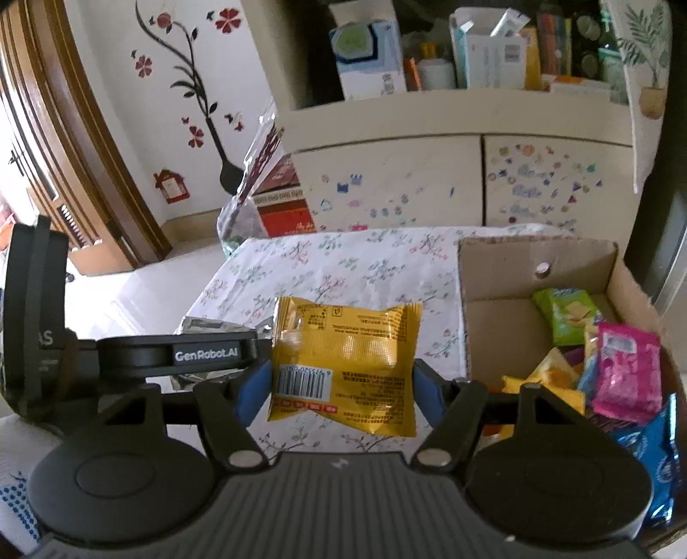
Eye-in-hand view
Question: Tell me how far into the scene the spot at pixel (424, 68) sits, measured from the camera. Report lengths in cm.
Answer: The camera is 32.1 centimetres from the spot at pixel (424, 68).

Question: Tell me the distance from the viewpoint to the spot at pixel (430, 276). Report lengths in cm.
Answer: That's 38.2 centimetres.

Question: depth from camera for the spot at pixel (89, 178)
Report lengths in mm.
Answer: That's 1002 millimetres.

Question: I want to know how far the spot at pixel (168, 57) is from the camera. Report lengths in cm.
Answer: It's roughly 73.9 centimetres from the lens.

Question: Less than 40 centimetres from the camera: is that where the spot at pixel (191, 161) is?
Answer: No.

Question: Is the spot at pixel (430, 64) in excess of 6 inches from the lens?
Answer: Yes.

